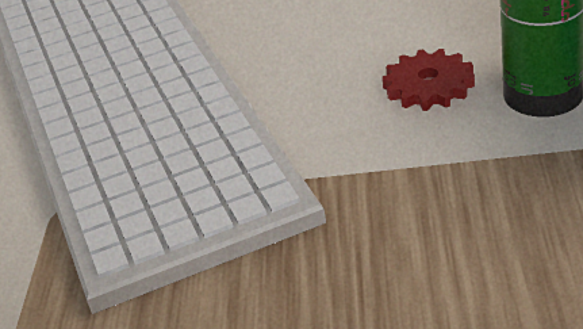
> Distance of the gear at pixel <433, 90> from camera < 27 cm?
No
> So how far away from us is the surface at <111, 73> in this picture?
About 67.2 cm
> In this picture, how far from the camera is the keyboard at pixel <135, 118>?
About 62.7 cm
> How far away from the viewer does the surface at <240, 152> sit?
About 58.7 cm
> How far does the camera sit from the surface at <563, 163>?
About 56.2 cm
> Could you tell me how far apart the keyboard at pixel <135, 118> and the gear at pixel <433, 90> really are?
About 18.1 cm
